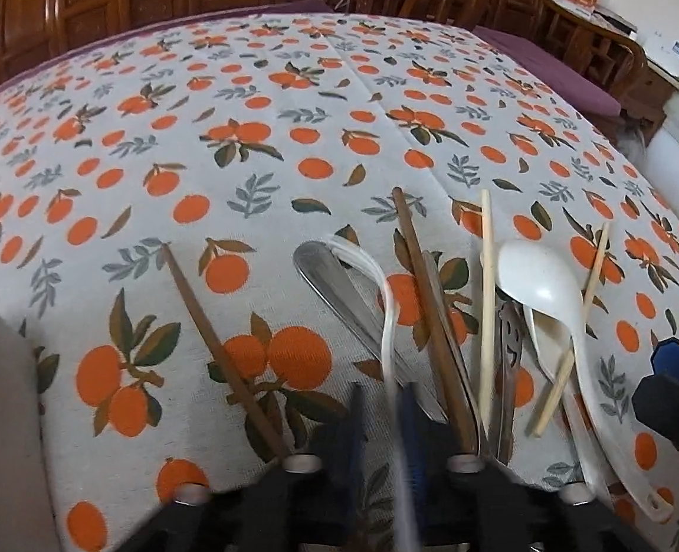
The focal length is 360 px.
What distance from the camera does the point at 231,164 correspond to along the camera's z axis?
0.209m

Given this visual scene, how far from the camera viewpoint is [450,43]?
1.430ft

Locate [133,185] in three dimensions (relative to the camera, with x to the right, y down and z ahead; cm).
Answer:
(-12.8, -5.7, 19.4)

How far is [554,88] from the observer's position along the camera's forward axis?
707 mm

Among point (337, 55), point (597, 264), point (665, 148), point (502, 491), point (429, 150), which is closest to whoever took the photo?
point (502, 491)

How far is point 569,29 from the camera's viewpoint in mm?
915

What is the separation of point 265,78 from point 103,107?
6.11 inches

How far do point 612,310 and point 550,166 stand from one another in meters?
0.142

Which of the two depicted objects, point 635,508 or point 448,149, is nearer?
point 635,508

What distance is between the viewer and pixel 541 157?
0.263 metres

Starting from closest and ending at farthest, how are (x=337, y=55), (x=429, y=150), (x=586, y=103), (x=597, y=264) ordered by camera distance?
(x=597, y=264)
(x=429, y=150)
(x=337, y=55)
(x=586, y=103)

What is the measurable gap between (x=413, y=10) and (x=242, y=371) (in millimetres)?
708

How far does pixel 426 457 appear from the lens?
7.8 cm

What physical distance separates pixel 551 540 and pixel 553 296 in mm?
123

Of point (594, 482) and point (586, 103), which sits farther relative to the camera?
point (586, 103)

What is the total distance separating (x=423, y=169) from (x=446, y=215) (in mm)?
43

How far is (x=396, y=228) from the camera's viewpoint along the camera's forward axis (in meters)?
0.190

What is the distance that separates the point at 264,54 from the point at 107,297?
0.302 m

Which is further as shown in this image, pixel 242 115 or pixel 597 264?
pixel 242 115

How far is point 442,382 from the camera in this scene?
0.140m

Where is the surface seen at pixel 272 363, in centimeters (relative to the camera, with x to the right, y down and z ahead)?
(-2.7, 3.4, 13.9)

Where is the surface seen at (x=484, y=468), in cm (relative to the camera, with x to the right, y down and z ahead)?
(3.2, 4.4, 7.0)

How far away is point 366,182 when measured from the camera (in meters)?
0.210
